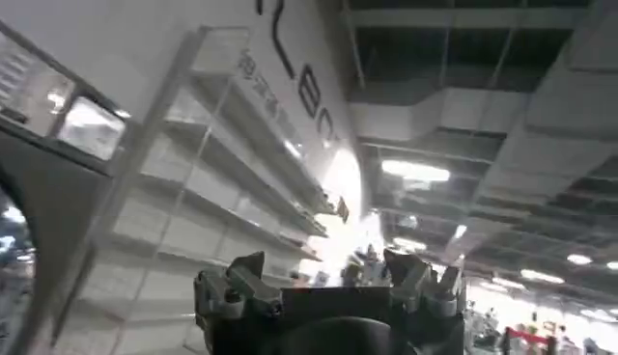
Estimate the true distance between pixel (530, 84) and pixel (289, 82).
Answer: 2.89 m.
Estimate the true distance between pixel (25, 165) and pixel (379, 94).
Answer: 4.46 m.
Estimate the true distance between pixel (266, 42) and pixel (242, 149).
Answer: 0.90 m.
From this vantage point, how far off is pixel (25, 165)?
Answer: 0.48 m.
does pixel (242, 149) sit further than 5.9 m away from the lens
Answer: No.
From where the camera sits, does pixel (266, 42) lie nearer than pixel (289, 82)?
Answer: Yes.
